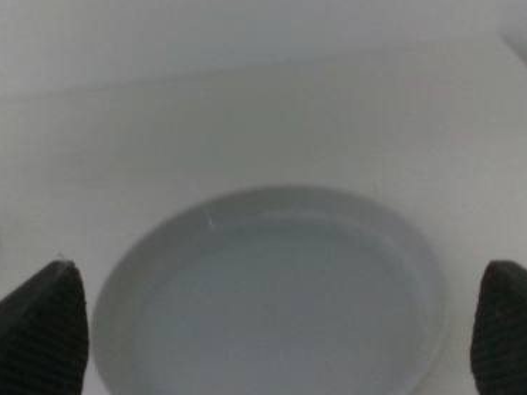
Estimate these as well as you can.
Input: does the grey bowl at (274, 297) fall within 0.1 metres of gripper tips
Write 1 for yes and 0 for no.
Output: 0
